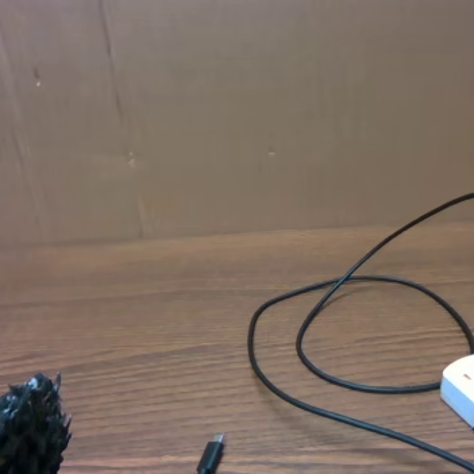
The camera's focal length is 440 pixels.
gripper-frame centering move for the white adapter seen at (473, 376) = right: 139 millimetres / down: 155 millimetres
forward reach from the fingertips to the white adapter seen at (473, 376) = 183 millimetres
